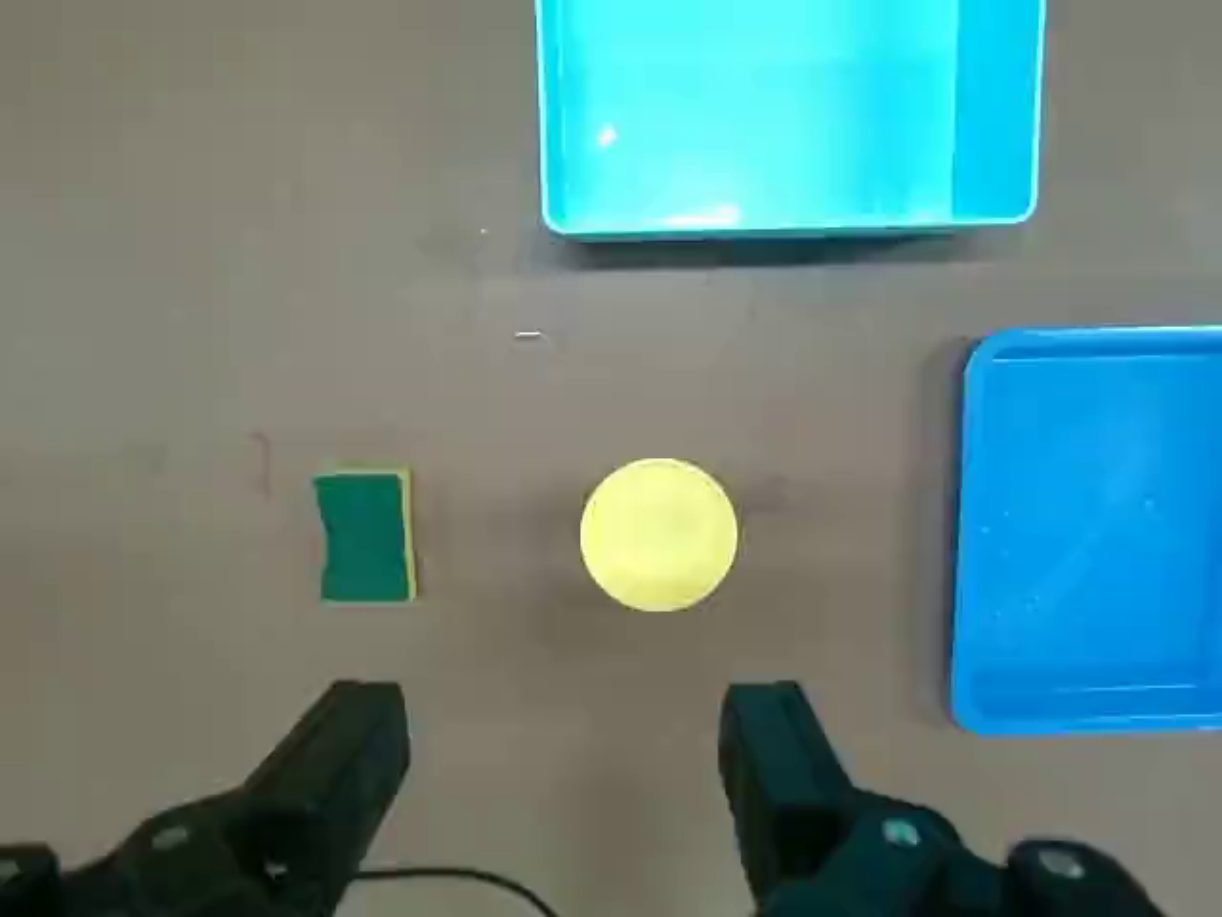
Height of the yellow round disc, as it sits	4.2 centimetres
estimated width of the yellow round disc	11.7 centimetres
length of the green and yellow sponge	10.5 centimetres
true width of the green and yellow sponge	6.6 centimetres
